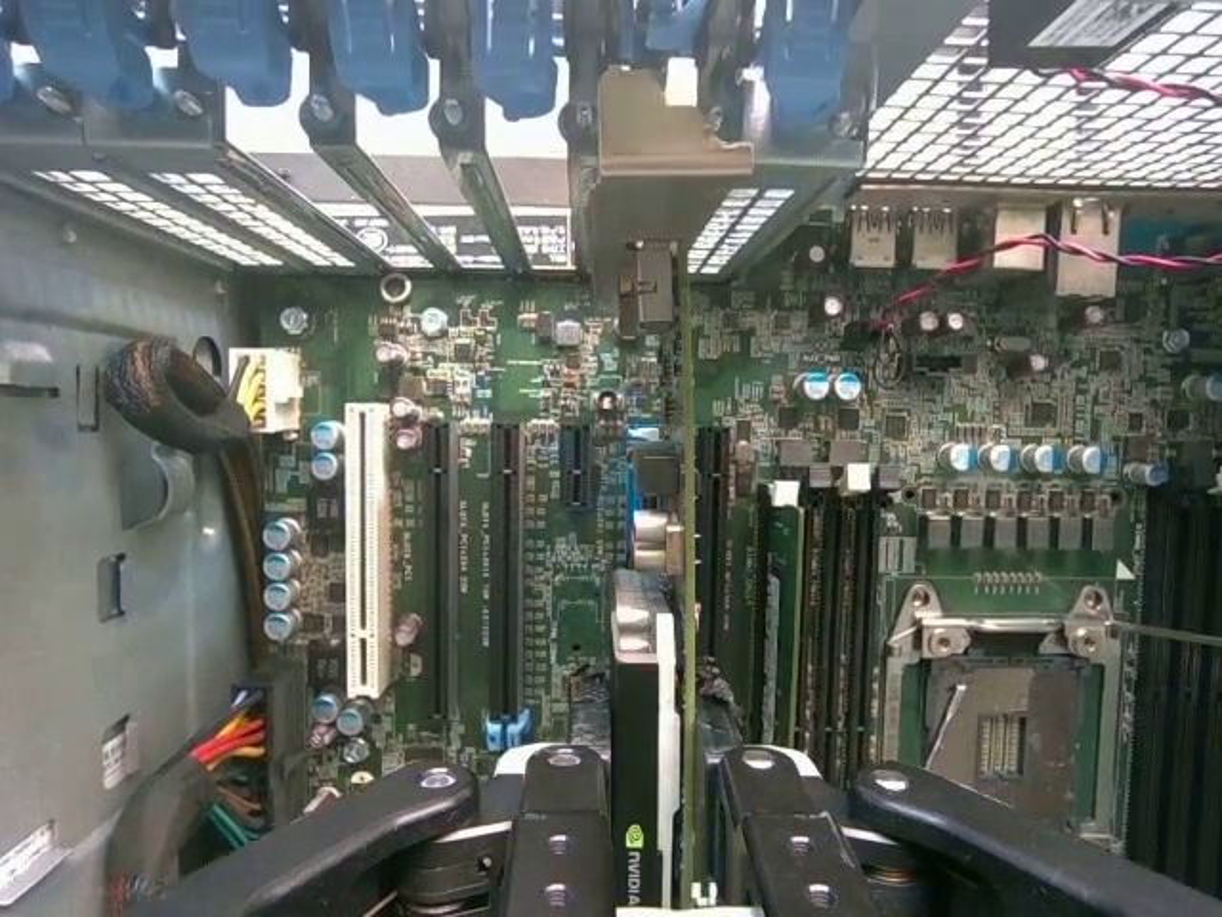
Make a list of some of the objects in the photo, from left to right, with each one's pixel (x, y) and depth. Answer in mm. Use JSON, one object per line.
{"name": "blue plastic clip", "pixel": [96, 48], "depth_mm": 103}
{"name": "blue plastic clip", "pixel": [241, 44], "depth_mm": 103}
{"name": "blue silver capacitor", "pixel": [277, 597], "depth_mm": 222}
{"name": "blue silver capacitor", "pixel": [277, 566], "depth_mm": 221}
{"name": "blue silver capacitor", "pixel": [279, 625], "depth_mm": 222}
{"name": "blue silver capacitor", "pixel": [281, 533], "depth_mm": 221}
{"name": "blue silver capacitor", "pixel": [323, 467], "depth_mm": 220}
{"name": "blue silver capacitor", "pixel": [325, 436], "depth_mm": 220}
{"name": "blue silver capacitor", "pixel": [325, 705], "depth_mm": 225}
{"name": "white PCI slot", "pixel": [365, 425], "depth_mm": 215}
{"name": "blue plastic clip", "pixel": [377, 50], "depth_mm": 103}
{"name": "black RAM slot", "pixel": [440, 532], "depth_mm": 228}
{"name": "blue plastic clip", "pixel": [501, 734], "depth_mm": 221}
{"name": "black RAM slot", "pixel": [506, 442], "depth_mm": 223}
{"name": "blue plastic clip", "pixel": [512, 41], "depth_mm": 103}
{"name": "black RAM slot", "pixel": [575, 440], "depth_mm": 221}
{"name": "black RAM slot", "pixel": [713, 444], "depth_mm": 223}
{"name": "blue plastic clip", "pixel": [802, 58], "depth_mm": 105}
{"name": "green computer motherboard", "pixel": [915, 541], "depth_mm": 234}

